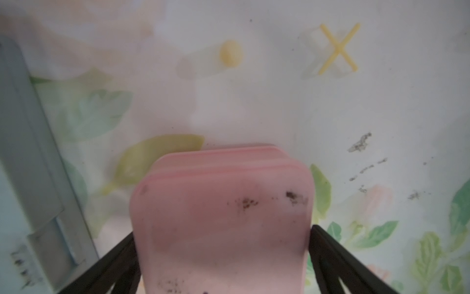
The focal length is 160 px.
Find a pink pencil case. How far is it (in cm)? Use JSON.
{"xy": [221, 206], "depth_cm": 7.2}
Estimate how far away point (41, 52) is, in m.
0.076
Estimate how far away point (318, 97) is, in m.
0.097
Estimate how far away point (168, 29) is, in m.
0.080
